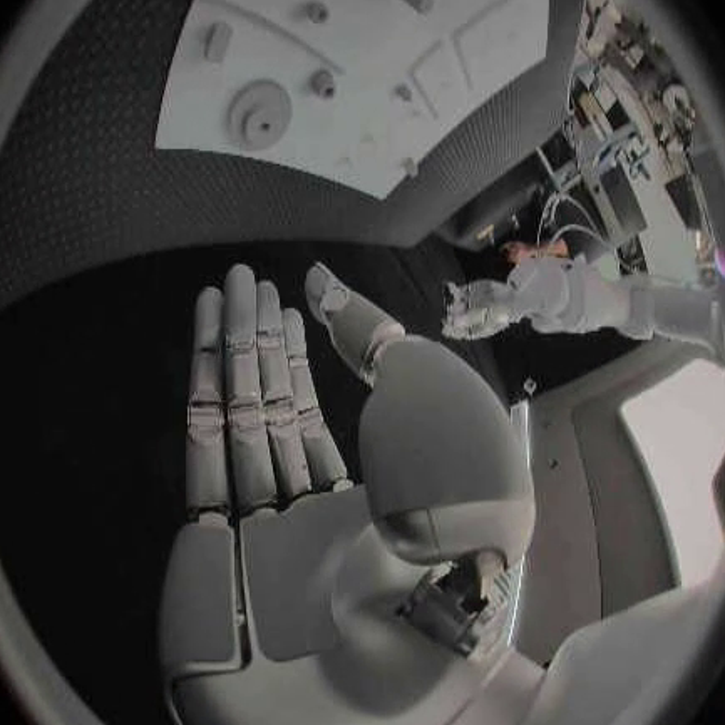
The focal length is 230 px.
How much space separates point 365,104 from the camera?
0.194m

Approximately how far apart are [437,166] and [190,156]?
0.453 m

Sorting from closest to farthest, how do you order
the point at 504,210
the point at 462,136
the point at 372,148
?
1. the point at 372,148
2. the point at 462,136
3. the point at 504,210

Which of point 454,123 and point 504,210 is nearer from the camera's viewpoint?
point 454,123

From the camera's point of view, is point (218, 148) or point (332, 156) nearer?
point (218, 148)

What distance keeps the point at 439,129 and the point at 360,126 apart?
0.534 feet

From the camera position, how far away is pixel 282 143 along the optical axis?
190 millimetres

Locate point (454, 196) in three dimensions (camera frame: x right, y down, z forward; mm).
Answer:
(283, -401, 579)

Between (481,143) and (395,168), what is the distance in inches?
9.52

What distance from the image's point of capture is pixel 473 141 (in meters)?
0.354

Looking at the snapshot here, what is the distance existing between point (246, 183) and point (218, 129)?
0.079m

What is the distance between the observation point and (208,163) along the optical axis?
157mm

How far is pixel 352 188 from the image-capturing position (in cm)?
33.7

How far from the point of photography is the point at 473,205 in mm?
1278

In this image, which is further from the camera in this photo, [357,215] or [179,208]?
[357,215]

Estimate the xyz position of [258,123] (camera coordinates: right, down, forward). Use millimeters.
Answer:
(-90, -169, 140)

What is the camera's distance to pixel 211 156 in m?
0.154

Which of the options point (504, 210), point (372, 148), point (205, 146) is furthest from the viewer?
point (504, 210)

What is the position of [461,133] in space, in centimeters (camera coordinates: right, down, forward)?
(19.1, -34.6, 31.6)

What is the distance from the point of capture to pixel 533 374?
314.9 centimetres

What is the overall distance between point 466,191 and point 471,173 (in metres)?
0.101

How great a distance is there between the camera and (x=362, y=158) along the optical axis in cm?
27.7

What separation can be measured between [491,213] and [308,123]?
1.530 meters
